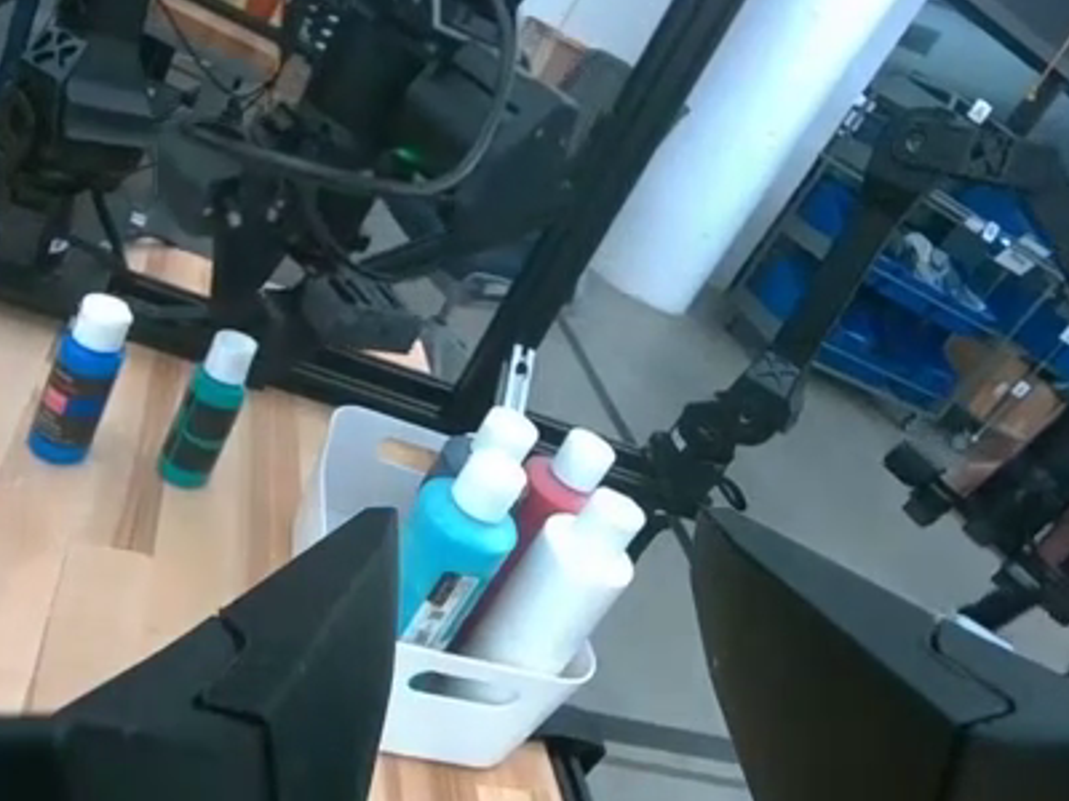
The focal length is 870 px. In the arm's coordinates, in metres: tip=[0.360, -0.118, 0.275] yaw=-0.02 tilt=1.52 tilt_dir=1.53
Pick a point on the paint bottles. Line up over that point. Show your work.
Paint bottles: at (466, 551)
Spot straight below the gripper: below the picture
Gap right in the picture ≈ 0.050 m
Gap up in the picture ≈ 0.227 m
Picture right, in the arm's axes = (cos(yaw), sin(yaw)) = (cos(-0.02), sin(-0.02)) = (1.000, -0.020)
Picture up, in the arm's axes = (-sin(yaw), cos(yaw)) = (0.020, 1.000)
Move = gap right · picture right + gap up · picture up = 0.050 · (1.000, -0.020) + 0.227 · (0.020, 1.000) = (0.055, 0.226) m
New position = tip + move = (0.360, -0.118) + (0.055, 0.226) = (0.415, 0.108) m
Distance to move = √(0.055² + 0.226²) = 0.233 m
Lined up before the move (within 0.02 m)? 0.233 ≥ 0.02, so no
